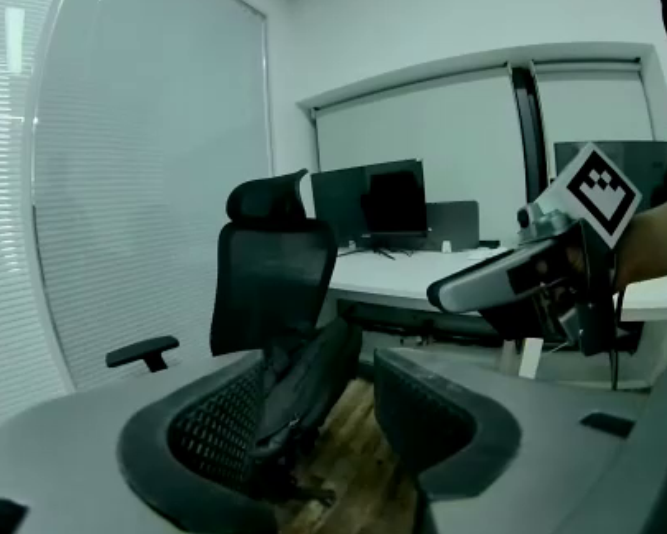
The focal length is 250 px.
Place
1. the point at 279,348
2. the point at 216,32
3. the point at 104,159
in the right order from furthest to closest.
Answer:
1. the point at 216,32
2. the point at 104,159
3. the point at 279,348

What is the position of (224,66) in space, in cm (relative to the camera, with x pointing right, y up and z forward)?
(-59.8, 109.0, 103.2)

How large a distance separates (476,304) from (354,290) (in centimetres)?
72.6

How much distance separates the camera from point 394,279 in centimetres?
93.0

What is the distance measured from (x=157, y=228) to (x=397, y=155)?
1432 mm

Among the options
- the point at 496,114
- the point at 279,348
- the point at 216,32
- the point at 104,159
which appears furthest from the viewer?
the point at 496,114

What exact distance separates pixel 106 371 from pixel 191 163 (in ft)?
3.150

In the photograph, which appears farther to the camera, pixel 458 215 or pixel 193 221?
pixel 458 215

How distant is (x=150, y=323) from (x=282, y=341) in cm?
85.6

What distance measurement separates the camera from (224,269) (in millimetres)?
866

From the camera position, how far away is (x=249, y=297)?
784 millimetres

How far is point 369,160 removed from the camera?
1594 mm

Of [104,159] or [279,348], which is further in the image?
[104,159]

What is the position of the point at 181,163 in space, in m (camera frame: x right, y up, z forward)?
(-0.686, 0.451, 0.948)

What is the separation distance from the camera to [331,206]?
139.8cm

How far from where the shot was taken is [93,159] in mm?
623

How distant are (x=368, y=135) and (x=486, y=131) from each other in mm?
765

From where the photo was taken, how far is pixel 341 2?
120.5 cm

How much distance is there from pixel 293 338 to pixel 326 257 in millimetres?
285

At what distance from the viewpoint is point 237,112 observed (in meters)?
1.170

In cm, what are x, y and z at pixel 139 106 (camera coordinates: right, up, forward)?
(-80.3, 63.9, 72.3)

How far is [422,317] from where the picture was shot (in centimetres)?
198.5

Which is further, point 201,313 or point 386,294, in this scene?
point 201,313
